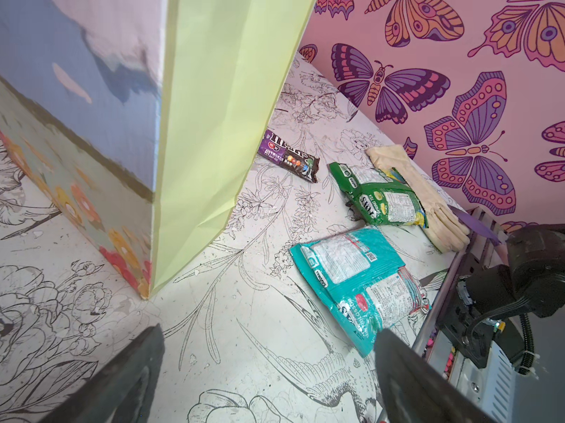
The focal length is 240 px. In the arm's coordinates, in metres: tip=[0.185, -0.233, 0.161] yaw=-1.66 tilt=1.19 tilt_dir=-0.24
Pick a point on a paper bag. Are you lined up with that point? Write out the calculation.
Paper bag: pixel (220, 129)
Going straight down, the gripper lands at: (206, 383)
Gap right in the picture ≈ -0.036 m, after correcting for the viewing angle (in raw pixels, the point is right of the landing spot)
Gap up in the picture ≈ 0.091 m
Picture right, in the arm's axes = (cos(yaw), sin(yaw)) = (cos(-1.66), sin(-1.66)) = (-0.089, -0.996)
Picture up, in the arm's axes = (-sin(yaw), cos(yaw)) = (0.996, -0.089)
Move = gap right × picture right + gap up × picture up = -0.036 × (-0.089, -0.996) + 0.091 × (0.996, -0.089) = (0.094, 0.028) m
Goal = tip + move = (0.185, -0.233) + (0.094, 0.028) = (0.279, -0.205) m
Length of the move = √(0.094² + 0.028²) = 0.098 m
Lined up (within 0.02 m)? 0.098 ≥ 0.02, so no
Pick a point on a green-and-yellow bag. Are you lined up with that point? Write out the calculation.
Green-and-yellow bag: pixel (382, 194)
Going straight down, the gripper lands at: (206, 383)
Gap right in the picture ≈ 0.239 m
Gap up in the picture ≈ 0.243 m
Picture right, in the arm's axes = (cos(yaw), sin(yaw)) = (cos(-1.66), sin(-1.66)) = (-0.089, -0.996)
Picture up, in the arm's axes = (-sin(yaw), cos(yaw)) = (0.996, -0.089)
Move = gap right × picture right + gap up × picture up = 0.239 × (-0.089, -0.996) + 0.243 × (0.996, -0.089) = (0.221, -0.260) m
Goal = tip + move = (0.185, -0.233) + (0.221, -0.260) = (0.406, -0.493) m
Length of the move = √(0.221² + (-0.260)²) = 0.341 m
Lined up (within 0.02 m)? 0.341 ≥ 0.02, so no
